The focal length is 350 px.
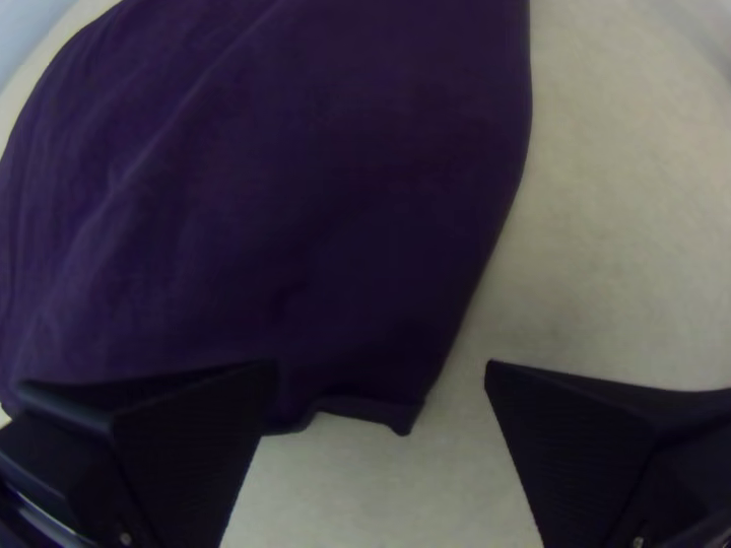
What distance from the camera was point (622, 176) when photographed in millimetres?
141

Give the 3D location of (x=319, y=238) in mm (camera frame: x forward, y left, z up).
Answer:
(136, 18, 14)

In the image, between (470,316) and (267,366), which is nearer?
(267,366)

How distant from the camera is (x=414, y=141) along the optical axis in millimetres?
139

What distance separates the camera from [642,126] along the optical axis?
0.474 feet

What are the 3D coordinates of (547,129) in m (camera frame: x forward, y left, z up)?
(0.147, -0.090, 0.073)

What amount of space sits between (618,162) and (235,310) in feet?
0.652

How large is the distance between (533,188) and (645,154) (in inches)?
3.34

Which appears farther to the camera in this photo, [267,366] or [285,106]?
[285,106]

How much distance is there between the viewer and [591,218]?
0.139 m

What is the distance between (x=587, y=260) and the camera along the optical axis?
0.449ft

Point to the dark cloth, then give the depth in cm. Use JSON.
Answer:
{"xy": [275, 202], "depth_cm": 13.2}

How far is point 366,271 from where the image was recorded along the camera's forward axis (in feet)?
0.444

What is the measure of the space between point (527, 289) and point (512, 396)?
6.2 cm

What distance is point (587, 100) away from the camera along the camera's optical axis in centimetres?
14.9

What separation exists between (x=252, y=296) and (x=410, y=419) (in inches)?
3.14

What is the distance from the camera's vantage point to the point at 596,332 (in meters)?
0.132

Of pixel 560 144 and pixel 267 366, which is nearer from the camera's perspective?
pixel 267 366
